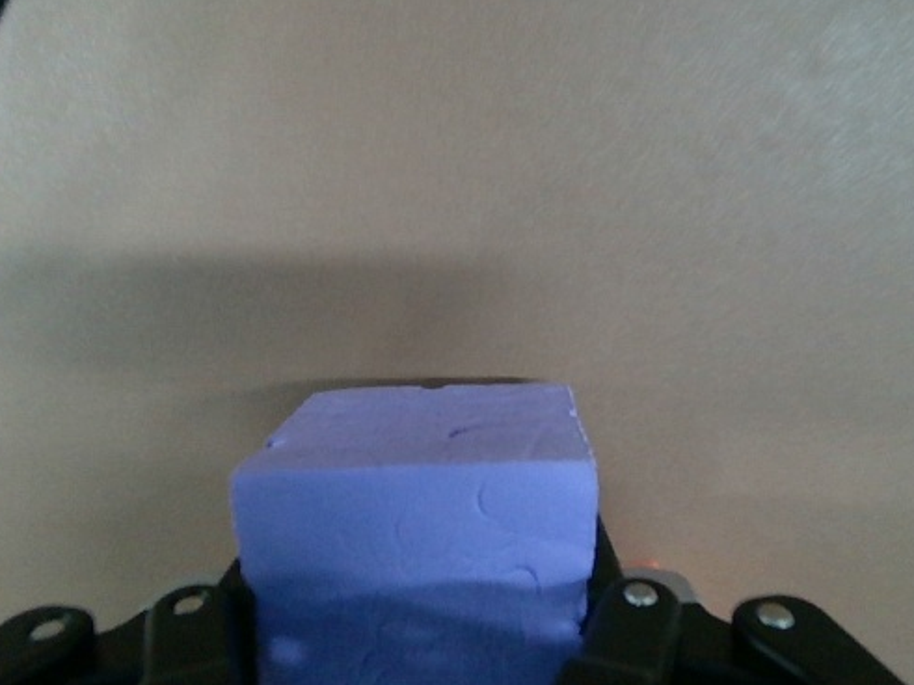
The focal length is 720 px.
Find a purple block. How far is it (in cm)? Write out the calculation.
Position in the image: (416, 523)
Edge pixels: (239, 544), (592, 544)
Span in the image = 592 − 239 = 353 px
Real span ≈ 5.7 cm
Distance from the camera = focal length × real span / span in the image = 720 × 5.7 / 353 = 11.6 cm
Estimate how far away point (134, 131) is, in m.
0.20
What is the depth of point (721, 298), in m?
0.18
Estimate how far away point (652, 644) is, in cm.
9.9
